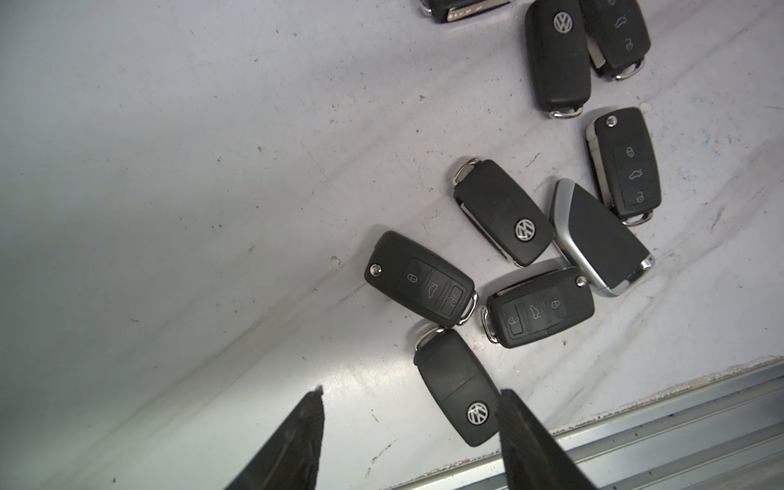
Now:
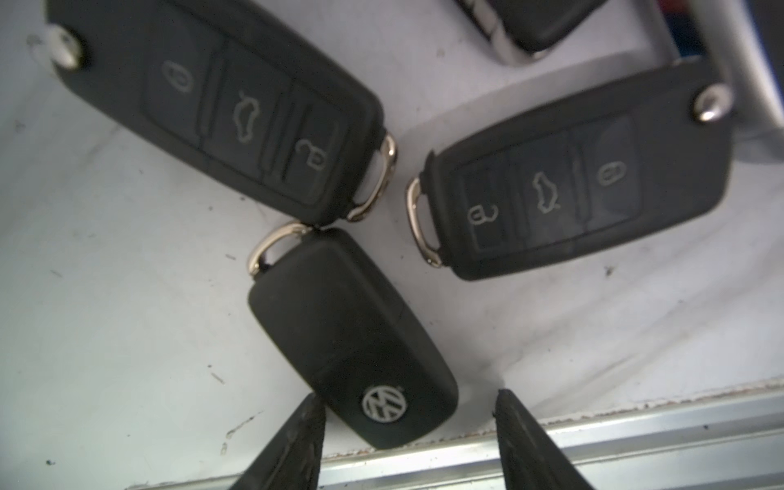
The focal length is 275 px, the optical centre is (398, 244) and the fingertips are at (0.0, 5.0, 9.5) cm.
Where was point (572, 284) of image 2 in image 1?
[550, 349]
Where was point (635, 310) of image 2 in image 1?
[579, 362]
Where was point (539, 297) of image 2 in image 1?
[537, 357]
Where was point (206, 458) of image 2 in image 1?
[354, 482]
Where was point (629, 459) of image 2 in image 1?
[599, 456]
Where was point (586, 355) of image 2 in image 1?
[563, 387]
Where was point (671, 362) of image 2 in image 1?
[603, 389]
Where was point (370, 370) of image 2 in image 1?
[470, 394]
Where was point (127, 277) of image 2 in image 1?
[341, 358]
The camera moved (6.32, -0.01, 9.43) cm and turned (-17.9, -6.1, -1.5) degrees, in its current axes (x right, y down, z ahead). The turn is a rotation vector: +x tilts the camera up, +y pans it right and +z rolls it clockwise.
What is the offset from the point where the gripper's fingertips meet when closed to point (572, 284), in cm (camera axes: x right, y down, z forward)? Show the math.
In image 1: (550, 349)
Lens distortion: small, but non-square pixels can throw off triangulation
Estimated depth ≈ 7.9 cm
Right of the camera = (x − centre x) × depth ÷ focal length = (572 − 398) × 7.9 ÷ 275 = 5.0 cm
Down from the camera = (y − centre y) × depth ÷ focal length = (284 − 244) × 7.9 ÷ 275 = 1.1 cm
From the fingertips = (right, down, depth) − fingertips = (5.0, 1.1, 7.9) − (0.0, 5.0, 9.5) = (5.0, -3.9, -1.6) cm
Is that point where the fingertips would close? no
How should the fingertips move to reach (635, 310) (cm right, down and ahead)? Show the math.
In image 1: (579, 362)
Lens distortion: small, but non-square pixels can throw off triangulation
Estimated depth ≈ 8.1 cm
Right of the camera ≈ 7.0 cm
Down from the camera ≈ 1.8 cm
From the fingertips = (right, down, depth) − fingertips = (7.0, 1.8, 8.1) − (0.0, 5.0, 9.5) = (7.0, -3.2, -1.4) cm
Is that point where the fingertips would close? no
